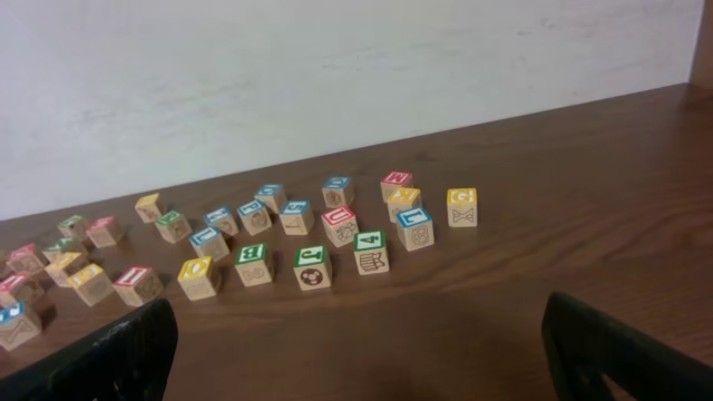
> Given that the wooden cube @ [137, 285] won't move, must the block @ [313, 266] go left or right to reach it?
left
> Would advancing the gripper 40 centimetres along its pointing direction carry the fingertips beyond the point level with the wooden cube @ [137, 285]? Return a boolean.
true
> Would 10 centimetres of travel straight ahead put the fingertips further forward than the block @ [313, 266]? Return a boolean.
false
